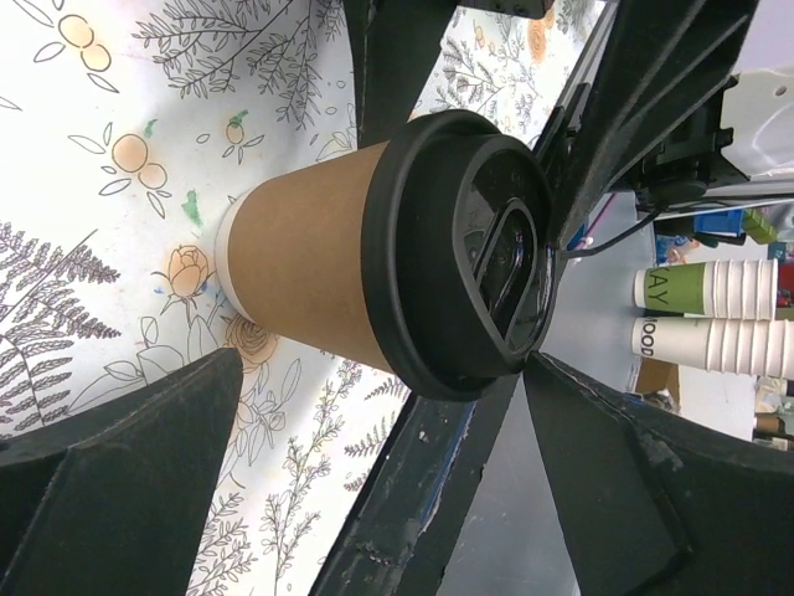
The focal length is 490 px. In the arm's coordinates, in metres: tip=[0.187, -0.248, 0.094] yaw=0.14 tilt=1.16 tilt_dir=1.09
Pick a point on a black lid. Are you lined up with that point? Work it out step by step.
Black lid: pixel (465, 255)
Where the gripper would land, going straight down: (382, 361)
Error right in the image ≈ -0.011 m (measured in the arm's xy plane; from this camera angle, the point appears right of the landing spot)
Error up in the image ≈ 0.031 m
Image right, in the arm's axes = (cos(yaw), sin(yaw)) = (cos(0.14), sin(0.14)) = (0.990, 0.140)
Image up, in the arm's axes = (-sin(yaw), cos(yaw)) = (-0.140, 0.990)
Move = error right × image right + error up × image up = -0.011 × (0.990, 0.140) + 0.031 × (-0.140, 0.990) = (-0.015, 0.029) m
Target = tip + move = (0.187, -0.248) + (-0.015, 0.029) = (0.172, -0.219) m
Distance to move = √((-0.015)² + 0.029²) = 0.033 m
Lined up (within 0.02 m)? 0.033 ≥ 0.02, so no
